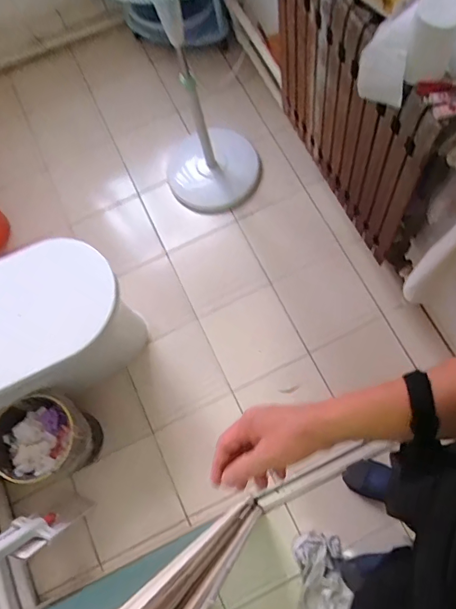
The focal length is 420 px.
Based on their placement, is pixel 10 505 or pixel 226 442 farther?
pixel 10 505

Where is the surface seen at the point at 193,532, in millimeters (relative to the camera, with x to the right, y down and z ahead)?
(-104, 700, 1273)

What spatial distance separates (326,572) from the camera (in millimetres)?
1194

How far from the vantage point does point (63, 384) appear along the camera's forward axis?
1509 millimetres

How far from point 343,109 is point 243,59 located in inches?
40.38

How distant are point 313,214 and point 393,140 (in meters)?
0.66

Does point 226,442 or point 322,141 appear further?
point 322,141

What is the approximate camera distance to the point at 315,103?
4.056 feet

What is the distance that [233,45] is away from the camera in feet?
6.30

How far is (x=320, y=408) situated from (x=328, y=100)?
98.2cm

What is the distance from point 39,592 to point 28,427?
1.586ft

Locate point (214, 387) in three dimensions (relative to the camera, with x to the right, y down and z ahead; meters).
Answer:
(-0.045, 0.294, 1.487)

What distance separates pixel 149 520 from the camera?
1346 mm

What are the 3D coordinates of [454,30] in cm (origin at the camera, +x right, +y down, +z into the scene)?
(46.9, -56.4, 86.2)

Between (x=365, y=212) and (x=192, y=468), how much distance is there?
1.00m

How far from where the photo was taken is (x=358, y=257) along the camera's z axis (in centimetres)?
155.5

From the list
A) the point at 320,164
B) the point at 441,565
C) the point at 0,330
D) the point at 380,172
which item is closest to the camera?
the point at 441,565

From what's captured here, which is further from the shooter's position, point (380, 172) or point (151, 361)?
point (151, 361)

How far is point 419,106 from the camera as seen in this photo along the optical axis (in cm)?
84.0

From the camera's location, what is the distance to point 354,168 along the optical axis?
1.26m

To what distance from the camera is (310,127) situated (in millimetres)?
1381

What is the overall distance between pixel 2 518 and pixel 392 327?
138.6 cm

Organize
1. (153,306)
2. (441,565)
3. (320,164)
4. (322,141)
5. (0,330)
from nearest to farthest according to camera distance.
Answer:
(441,565) < (0,330) < (322,141) < (320,164) < (153,306)
